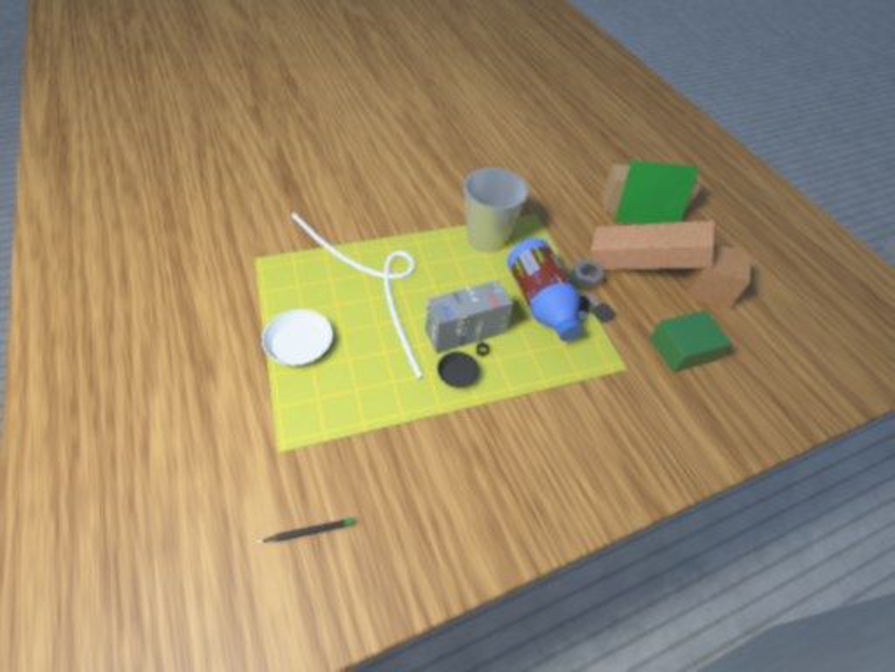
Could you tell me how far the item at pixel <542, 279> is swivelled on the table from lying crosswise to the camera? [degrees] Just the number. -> 73
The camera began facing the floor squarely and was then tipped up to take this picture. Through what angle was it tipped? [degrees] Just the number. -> 37
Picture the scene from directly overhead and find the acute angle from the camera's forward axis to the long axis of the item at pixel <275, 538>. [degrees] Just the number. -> 72
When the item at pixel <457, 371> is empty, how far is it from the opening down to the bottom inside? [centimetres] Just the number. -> 1
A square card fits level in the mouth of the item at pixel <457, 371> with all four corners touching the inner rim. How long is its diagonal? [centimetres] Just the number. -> 5
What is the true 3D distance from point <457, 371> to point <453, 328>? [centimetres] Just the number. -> 5
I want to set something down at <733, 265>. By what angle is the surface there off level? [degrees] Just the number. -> 0
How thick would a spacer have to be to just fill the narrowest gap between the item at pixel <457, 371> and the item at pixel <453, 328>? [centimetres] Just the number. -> 1
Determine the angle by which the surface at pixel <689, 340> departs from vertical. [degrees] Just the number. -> 90
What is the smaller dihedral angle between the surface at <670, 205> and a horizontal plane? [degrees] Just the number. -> 70
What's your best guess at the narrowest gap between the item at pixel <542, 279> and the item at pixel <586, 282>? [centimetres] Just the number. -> 3
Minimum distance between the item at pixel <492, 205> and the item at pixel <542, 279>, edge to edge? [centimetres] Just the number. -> 4
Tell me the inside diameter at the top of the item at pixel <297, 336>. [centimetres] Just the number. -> 8
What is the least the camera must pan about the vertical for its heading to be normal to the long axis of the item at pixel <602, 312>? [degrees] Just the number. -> 61
